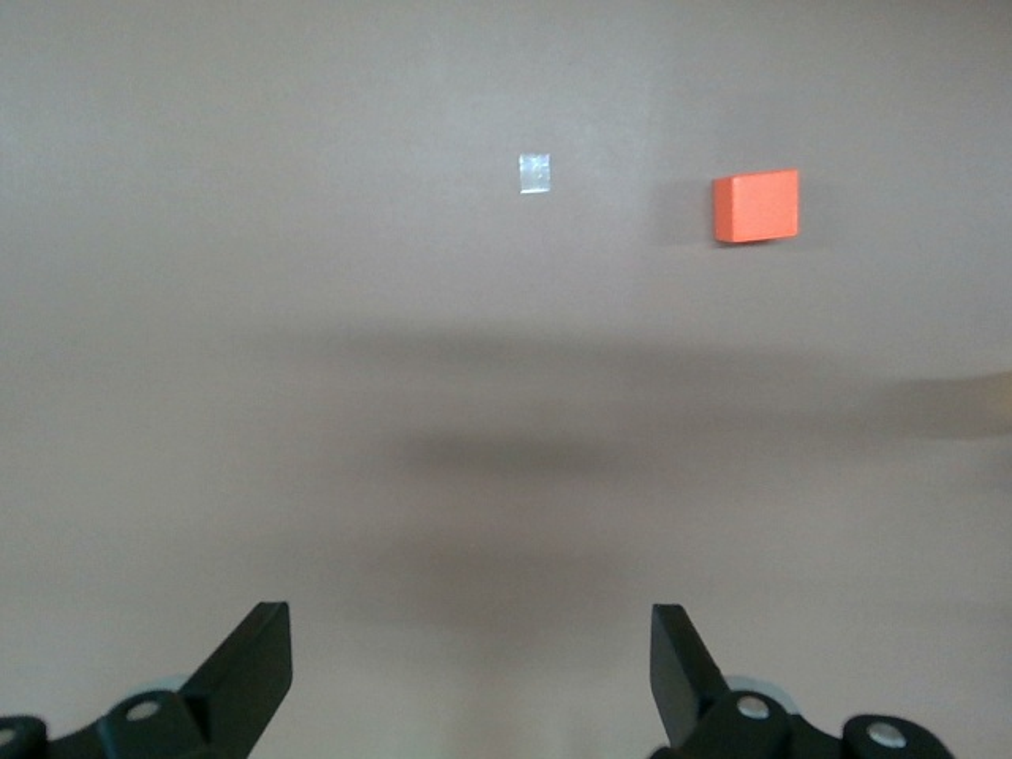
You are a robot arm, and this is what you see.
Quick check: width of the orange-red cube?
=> ~0.06 m
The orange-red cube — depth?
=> ~0.46 m
